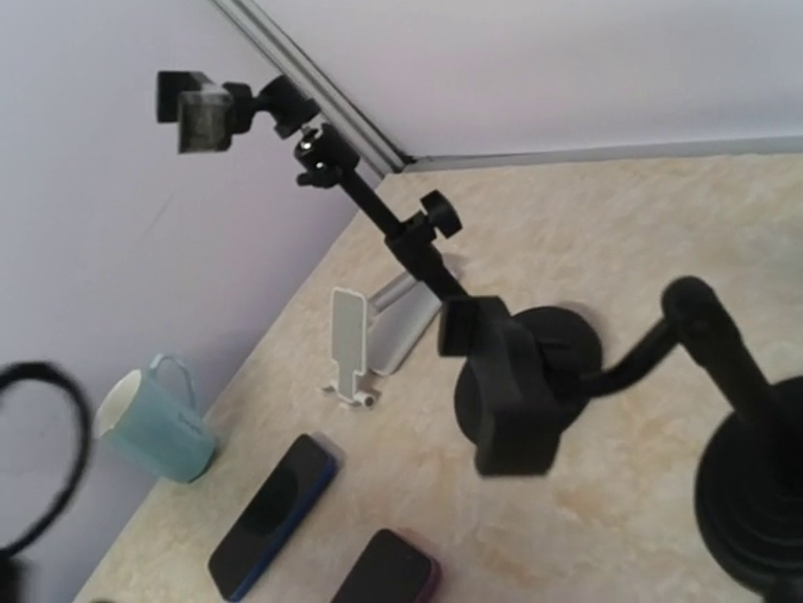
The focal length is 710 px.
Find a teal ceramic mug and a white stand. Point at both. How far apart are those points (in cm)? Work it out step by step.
Teal ceramic mug: at (162, 435), depth ≈ 65.7 cm
White stand: at (376, 332), depth ≈ 63.5 cm
Offset in the image plane ≈ 23.8 cm
Depth offset = 65.7 - 63.5 = 2.2 cm
Straight-line distance = √(offset in the image plane² + depth offset²) = √(23.8² + 2.2²) = 23.9 cm
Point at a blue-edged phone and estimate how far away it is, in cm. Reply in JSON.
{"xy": [304, 471], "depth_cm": 56.6}
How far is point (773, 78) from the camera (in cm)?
45.6
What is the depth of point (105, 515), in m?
0.765
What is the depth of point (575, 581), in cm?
35.6
